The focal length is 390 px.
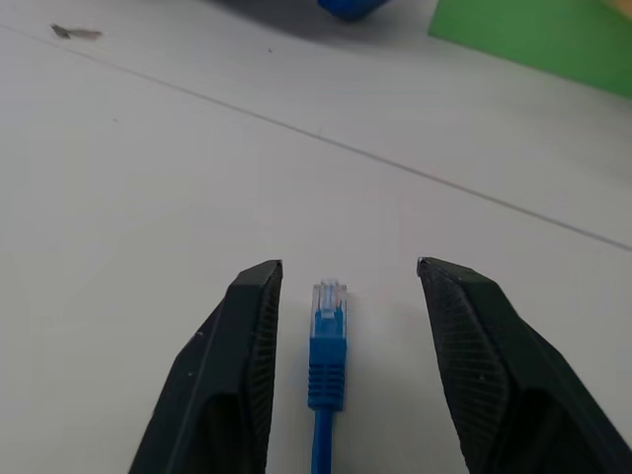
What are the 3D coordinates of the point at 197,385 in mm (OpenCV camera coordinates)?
(-18, 23, 61)

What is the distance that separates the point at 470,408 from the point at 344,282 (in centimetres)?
6.7

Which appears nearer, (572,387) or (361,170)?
(572,387)

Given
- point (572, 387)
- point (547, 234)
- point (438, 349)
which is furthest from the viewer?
point (547, 234)

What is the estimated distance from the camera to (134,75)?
21.0 centimetres

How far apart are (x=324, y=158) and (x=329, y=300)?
0.285 feet

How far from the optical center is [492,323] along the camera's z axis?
6.6 centimetres

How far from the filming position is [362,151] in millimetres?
194

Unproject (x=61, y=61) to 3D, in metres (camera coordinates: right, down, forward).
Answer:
(-0.138, -0.097, 0.212)

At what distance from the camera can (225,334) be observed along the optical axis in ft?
0.219

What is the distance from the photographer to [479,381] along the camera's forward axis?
6.6cm

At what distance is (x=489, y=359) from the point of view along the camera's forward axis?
6.4 centimetres

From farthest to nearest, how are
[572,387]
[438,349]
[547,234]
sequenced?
1. [547,234]
2. [438,349]
3. [572,387]

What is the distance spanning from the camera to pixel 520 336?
0.211 feet

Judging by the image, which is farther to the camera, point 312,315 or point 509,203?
point 509,203

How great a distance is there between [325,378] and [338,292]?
0.029 metres

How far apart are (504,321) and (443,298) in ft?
0.058

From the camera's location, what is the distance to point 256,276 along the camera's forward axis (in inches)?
3.25

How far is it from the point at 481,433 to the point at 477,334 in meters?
0.017

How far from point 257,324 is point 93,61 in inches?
8.57

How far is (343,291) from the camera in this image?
0.126 meters

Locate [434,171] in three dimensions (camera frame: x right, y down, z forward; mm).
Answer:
(61, -33, 192)

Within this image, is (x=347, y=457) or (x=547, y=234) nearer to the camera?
(x=347, y=457)
